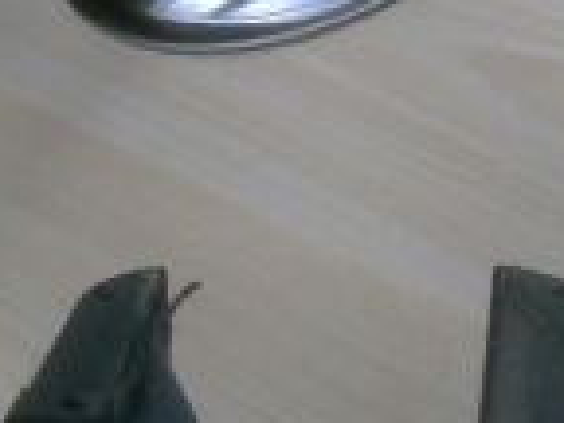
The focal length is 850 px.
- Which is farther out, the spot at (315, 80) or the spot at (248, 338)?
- The spot at (315, 80), by depth.
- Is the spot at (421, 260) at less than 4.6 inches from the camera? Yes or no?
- No
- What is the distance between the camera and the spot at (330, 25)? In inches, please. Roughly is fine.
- Somewhere near 9 inches.
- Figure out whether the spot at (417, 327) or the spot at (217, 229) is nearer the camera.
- The spot at (417, 327) is closest.
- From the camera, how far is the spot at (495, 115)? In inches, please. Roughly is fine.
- I'd estimate 8 inches.
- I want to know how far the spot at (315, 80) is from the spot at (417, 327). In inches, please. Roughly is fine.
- It's about 3 inches.
